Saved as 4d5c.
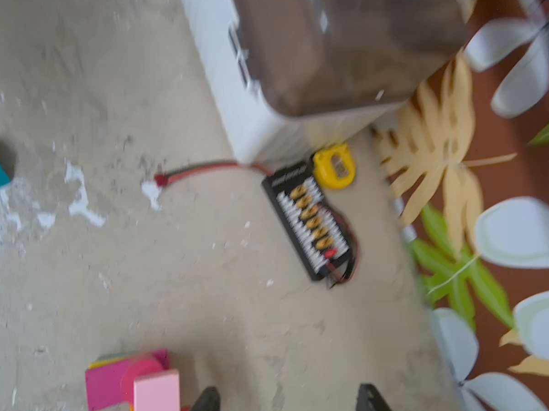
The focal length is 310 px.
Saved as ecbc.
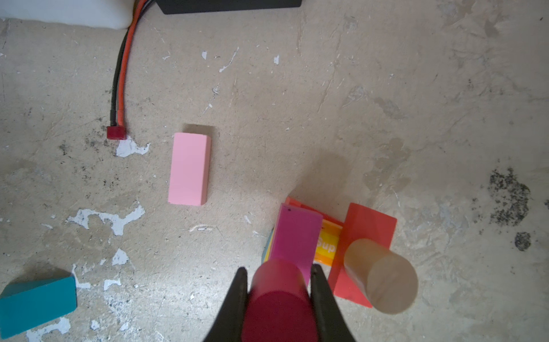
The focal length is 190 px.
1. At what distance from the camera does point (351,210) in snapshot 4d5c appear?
44.5 cm.
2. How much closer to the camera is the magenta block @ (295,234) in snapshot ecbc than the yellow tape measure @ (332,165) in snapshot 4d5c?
29.6 cm.
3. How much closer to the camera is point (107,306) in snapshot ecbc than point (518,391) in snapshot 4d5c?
20.2 cm.
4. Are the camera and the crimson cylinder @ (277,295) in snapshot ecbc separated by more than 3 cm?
Yes.
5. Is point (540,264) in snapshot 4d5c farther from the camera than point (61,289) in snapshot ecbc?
Yes.
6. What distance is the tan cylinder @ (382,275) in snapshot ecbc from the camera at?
9.8 cm.
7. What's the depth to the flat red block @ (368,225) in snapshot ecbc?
13.1 cm.
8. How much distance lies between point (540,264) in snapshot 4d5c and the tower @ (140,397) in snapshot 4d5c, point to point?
42.5 cm.
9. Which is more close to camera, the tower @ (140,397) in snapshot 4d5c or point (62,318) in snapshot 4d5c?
The tower @ (140,397) in snapshot 4d5c.
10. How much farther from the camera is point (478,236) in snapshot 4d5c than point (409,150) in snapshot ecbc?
19.8 cm.
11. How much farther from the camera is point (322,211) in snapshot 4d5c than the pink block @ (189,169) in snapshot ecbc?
23.0 cm.
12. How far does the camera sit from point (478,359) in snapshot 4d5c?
42.2 cm.
